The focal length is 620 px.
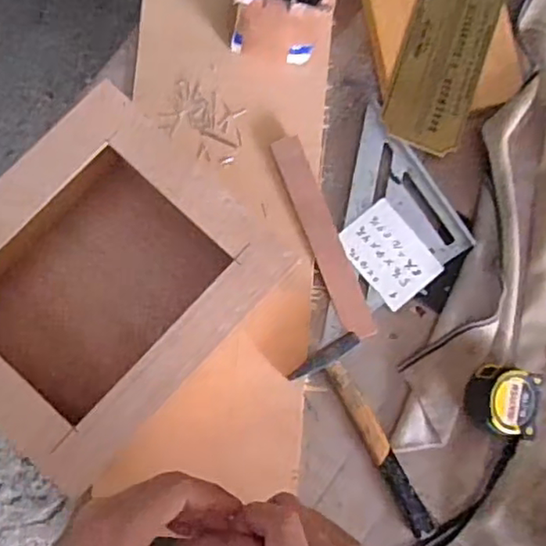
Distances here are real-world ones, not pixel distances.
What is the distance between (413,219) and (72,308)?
0.353 m

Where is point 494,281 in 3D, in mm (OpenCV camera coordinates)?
(218, 12, 652)

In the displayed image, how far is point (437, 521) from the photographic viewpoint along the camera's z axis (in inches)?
24.20

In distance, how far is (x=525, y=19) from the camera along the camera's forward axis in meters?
0.736

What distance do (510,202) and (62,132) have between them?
17.23 inches

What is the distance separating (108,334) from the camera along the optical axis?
1.881 ft

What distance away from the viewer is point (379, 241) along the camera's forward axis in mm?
650

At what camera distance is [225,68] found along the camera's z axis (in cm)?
64.9

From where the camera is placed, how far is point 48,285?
1.862 ft

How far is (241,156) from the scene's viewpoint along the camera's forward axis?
0.642 metres

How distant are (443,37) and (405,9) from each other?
4.8 cm

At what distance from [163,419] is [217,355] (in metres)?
0.080

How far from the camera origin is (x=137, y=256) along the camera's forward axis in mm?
576

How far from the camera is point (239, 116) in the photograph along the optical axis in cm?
64.7

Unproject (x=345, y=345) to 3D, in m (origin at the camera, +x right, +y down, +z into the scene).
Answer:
(0.067, 0.072, 0.610)

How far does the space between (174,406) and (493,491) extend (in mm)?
333

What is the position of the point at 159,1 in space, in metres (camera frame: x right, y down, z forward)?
(-0.119, -0.273, 0.644)

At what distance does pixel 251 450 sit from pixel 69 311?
21.8cm
